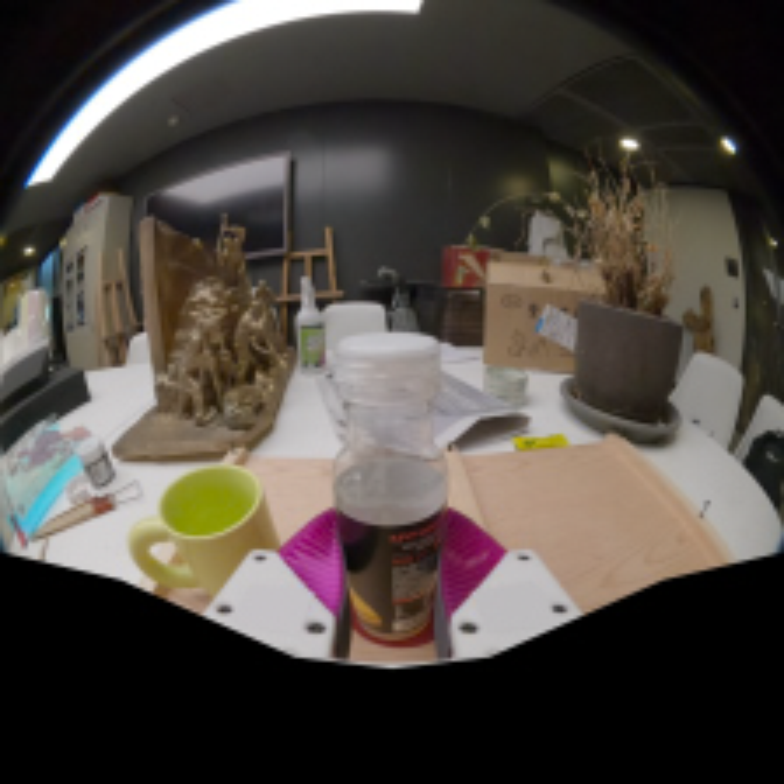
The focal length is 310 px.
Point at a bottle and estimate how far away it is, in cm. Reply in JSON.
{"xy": [390, 470], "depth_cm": 9.6}
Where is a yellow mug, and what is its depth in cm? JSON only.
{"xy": [215, 516], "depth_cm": 19.6}
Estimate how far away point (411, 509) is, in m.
0.097
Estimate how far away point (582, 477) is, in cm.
31.6
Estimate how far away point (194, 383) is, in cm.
38.1
